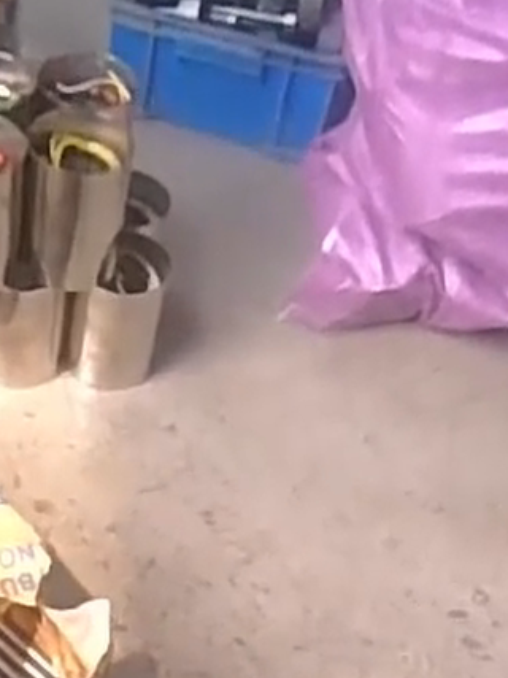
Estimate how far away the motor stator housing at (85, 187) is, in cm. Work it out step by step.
Edges: (78, 104), (78, 292)
True size ≈ 16.9 cm
Size in the image = 292 - 104 = 188 px
Focal length ≈ 1190 px
Distance = focal length × true size / size in the image = 1190 × 16.9 / 188 = 107.0 cm
